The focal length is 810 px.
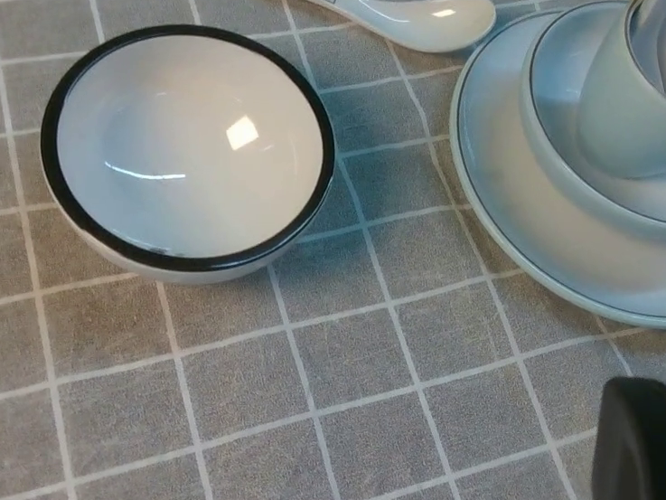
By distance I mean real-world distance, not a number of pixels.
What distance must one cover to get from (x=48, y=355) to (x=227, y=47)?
14.5cm

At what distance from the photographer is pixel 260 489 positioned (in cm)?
32.1

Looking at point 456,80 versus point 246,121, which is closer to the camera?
point 246,121

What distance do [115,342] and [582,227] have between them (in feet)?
0.708

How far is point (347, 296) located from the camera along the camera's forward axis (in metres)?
0.362

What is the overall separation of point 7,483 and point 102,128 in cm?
14.0

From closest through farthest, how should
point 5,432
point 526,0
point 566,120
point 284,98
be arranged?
point 5,432, point 284,98, point 566,120, point 526,0

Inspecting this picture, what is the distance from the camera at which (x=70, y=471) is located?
31.2 centimetres

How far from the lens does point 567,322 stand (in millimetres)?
376

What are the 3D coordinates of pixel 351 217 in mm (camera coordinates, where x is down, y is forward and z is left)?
(-15, 378, -9)

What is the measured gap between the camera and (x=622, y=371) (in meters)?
0.370

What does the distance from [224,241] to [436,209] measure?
0.369 feet

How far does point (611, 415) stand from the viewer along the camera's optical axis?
0.362 ft

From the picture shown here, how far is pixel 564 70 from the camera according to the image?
0.394 metres

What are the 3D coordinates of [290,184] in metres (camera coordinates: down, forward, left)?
(-0.027, 0.335, 0.017)

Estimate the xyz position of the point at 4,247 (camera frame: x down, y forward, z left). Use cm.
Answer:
(-0.1, 34.4, 13.7)

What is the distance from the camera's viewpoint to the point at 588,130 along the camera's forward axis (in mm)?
376

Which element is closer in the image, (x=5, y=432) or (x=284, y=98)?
(x=5, y=432)

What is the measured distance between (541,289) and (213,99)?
173mm

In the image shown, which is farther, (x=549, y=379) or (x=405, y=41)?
(x=405, y=41)

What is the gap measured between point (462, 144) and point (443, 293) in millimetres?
72

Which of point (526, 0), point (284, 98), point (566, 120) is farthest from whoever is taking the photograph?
point (526, 0)

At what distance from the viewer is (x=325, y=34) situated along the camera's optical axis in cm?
42.0
